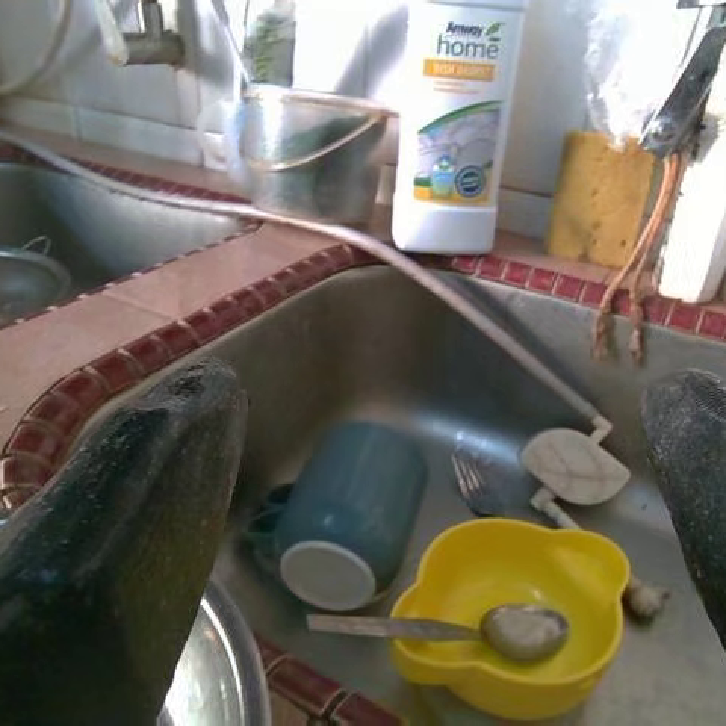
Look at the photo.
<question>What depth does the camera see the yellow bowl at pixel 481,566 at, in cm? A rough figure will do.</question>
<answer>36 centimeters</answer>
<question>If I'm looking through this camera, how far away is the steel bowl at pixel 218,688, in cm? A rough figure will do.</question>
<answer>14 centimeters</answer>
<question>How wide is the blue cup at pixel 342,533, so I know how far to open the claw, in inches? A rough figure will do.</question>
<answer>3 inches</answer>
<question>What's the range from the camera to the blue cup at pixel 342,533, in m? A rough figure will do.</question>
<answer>0.34 meters</answer>
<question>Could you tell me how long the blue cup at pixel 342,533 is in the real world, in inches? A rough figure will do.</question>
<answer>5 inches</answer>
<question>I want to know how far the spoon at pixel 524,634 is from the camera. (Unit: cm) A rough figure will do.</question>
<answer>33 centimeters</answer>
